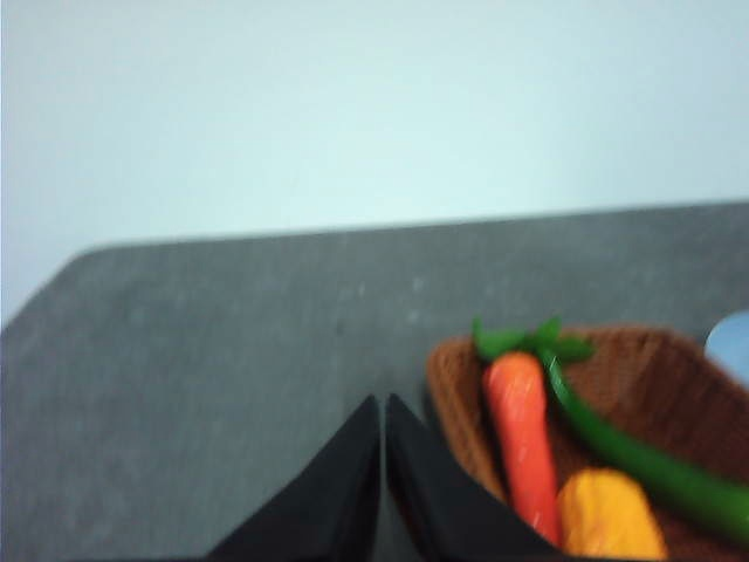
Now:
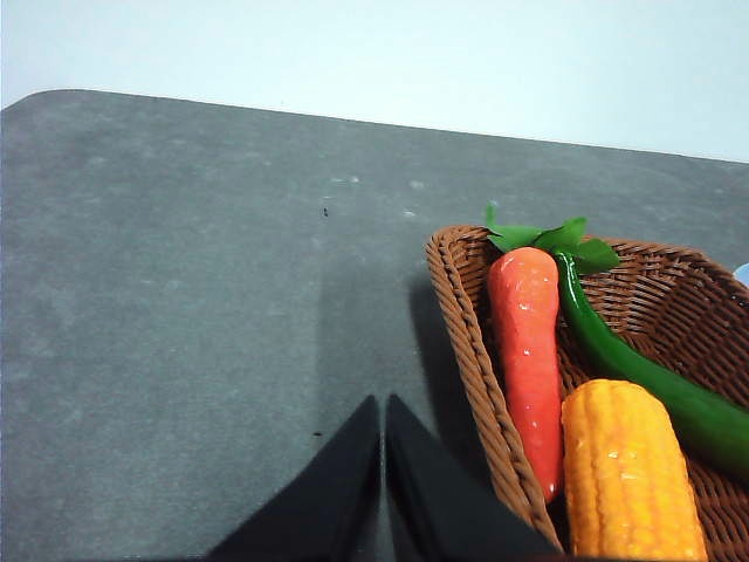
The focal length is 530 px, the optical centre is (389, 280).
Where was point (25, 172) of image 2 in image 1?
[79, 337]
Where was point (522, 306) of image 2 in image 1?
[513, 410]
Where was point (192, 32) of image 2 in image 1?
[205, 181]
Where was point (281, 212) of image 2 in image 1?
[301, 336]
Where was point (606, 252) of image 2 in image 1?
[584, 344]
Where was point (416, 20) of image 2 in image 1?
[395, 138]
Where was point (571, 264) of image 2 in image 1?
[553, 360]
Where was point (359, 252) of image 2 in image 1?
[373, 364]
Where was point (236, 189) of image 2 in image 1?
[260, 320]
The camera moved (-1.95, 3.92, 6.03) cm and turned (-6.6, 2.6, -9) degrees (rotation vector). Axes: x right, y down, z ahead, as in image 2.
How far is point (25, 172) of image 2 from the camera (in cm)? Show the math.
In image 1: (79, 337)
Lens distortion: small
With the camera's turn undone = (79, 337) rotated by (6.6, -2.6, 9) degrees = (46, 224)
Parallax in y = 224 - 172 = 52 px
Pixels from centre = 224 - 280 = -56 px
Depth = (focal length × move down - pixels from centre × move ahead) / parallax = (530 × 3.92 - (-56) × 6.03) / 52 = (2077.6 - (-337.68)) / 52 = 2415.28 / 52 = 46.4 cm
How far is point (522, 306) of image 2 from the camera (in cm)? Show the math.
In image 1: (513, 410)
Lens distortion: small
With the camera's turn undone = (513, 410) rotated by (6.6, -2.6, 9) degrees = (469, 361)
Parallax in y = 361 - 306 = 55 px
Pixels from centre = 361 - 280 = 81 px
Depth = (focal length × move down - pixels from centre × move ahead) / parallax = (530 × 3.92 - 81 × 6.03) / 55 = (2077.6 - 488.43) / 55 = 1589.17 / 55 = 28.9 cm
